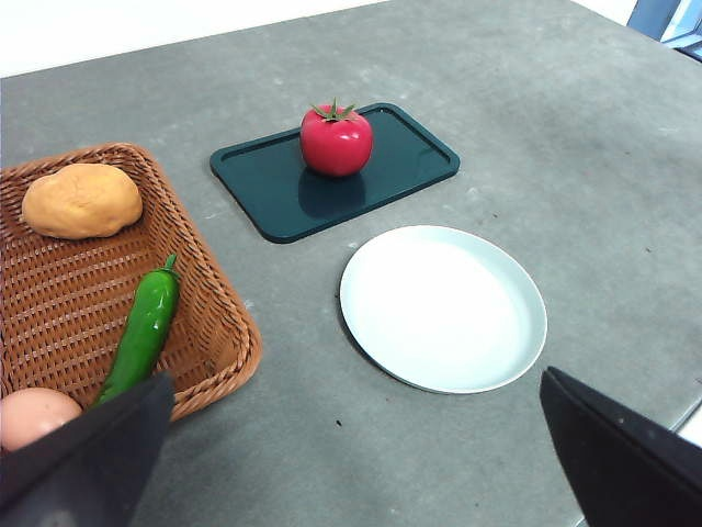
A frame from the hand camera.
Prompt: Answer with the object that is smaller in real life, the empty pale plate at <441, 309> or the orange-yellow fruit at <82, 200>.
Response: The orange-yellow fruit

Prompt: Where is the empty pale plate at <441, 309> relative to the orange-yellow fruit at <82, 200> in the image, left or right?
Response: Right

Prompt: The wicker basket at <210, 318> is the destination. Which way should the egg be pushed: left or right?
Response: Right

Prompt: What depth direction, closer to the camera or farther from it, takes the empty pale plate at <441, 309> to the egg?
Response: Closer

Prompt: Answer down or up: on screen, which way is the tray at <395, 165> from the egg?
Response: Up

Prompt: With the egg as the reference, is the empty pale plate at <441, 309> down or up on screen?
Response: Up

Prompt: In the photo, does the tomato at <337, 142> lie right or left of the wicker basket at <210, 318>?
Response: Right

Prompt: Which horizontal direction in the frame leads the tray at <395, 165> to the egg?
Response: Left

